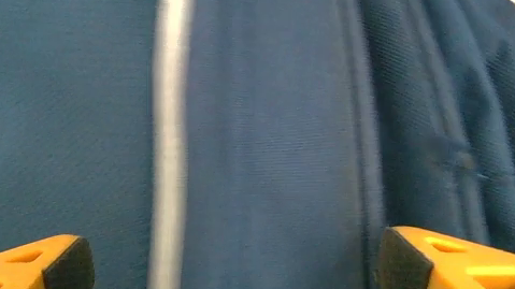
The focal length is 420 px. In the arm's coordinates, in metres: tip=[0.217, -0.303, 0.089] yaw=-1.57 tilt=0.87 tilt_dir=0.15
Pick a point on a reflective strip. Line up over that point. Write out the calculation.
Reflective strip: pixel (170, 110)
Where the gripper would land: (246, 256)
Error right in the image ≈ -0.021 m
Error up in the image ≈ 0.040 m
Image right, in the arm's axes = (cos(yaw), sin(yaw)) = (cos(-1.57), sin(-1.57)) = (0.001, -1.000)
Image up, in the arm's axes = (-sin(yaw), cos(yaw)) = (1.000, 0.001)
Move = error right × image right + error up × image up = -0.021 × (0.001, -1.000) + 0.040 × (1.000, 0.001) = (0.040, 0.021) m
Goal = tip + move = (0.217, -0.303) + (0.040, 0.021) = (0.257, -0.282) m
Length of the move = √(0.040² + 0.021²) = 0.045 m
Lined up already (within 0.02 m)? 0.045 ≥ 0.02, so no
